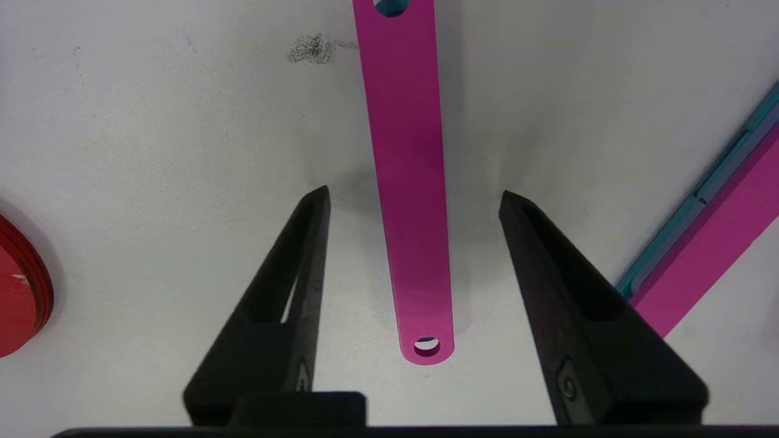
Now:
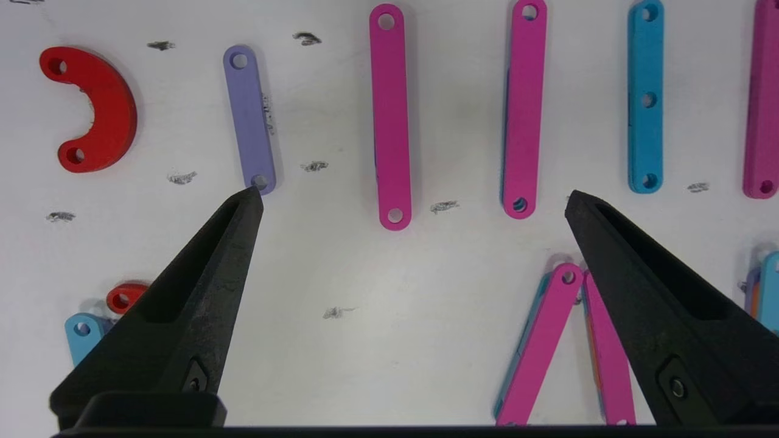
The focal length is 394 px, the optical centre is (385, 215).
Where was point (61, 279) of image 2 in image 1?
out of view
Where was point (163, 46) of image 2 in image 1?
out of view
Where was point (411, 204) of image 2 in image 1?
out of view
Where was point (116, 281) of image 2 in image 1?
out of view
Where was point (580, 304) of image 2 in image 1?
out of view
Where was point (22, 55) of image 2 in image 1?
out of view
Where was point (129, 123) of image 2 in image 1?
out of view
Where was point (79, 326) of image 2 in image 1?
out of view
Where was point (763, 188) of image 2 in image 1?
out of view
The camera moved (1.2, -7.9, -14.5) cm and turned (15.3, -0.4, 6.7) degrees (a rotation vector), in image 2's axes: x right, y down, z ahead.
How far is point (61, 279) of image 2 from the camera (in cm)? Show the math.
In image 1: out of view, so can't triangulate
Estimated depth ≈ 25.0 cm
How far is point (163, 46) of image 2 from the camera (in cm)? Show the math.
In image 1: out of view, so can't triangulate
Estimated depth ≈ 23.3 cm
